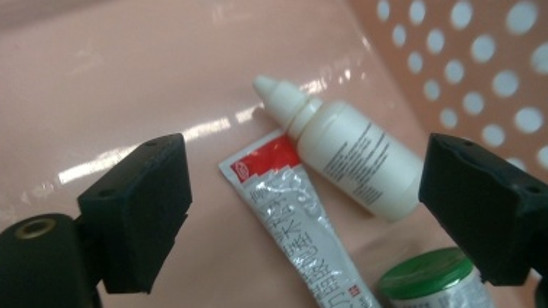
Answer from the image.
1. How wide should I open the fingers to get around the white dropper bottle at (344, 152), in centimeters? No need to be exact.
3 cm
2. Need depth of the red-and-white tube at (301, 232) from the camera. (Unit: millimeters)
127 mm
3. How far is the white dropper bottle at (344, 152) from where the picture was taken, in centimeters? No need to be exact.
12 cm
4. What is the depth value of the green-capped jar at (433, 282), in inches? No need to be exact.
4 in
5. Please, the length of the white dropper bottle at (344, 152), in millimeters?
82 mm
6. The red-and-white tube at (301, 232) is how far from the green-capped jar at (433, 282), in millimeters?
51 mm
